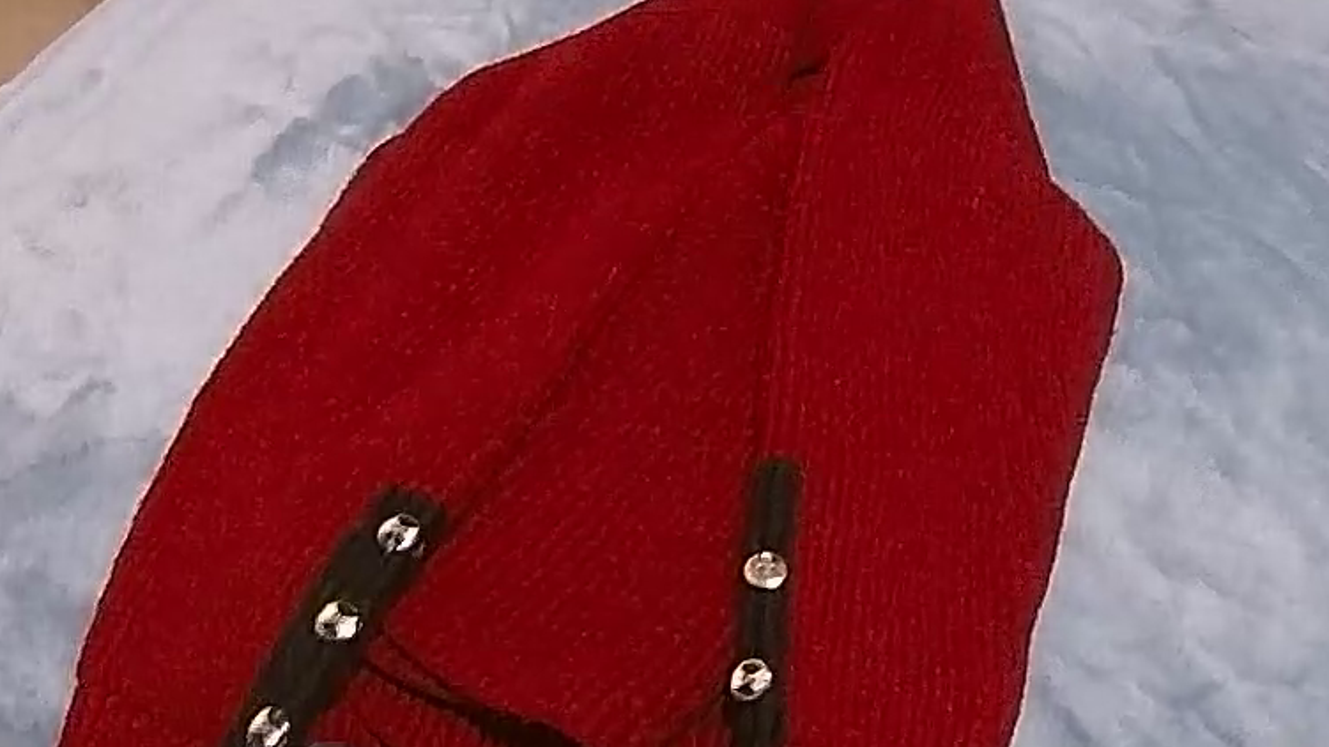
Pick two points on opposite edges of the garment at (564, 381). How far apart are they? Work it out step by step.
True span ≈ 29.2 cm
Endpoints: (258, 309), (1064, 500)
Span in pixels = sqrt((1064 - 258)^2 + (500 - 309)^2) = 828 px
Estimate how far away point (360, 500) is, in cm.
36.2
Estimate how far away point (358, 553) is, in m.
0.342
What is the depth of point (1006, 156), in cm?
60.0
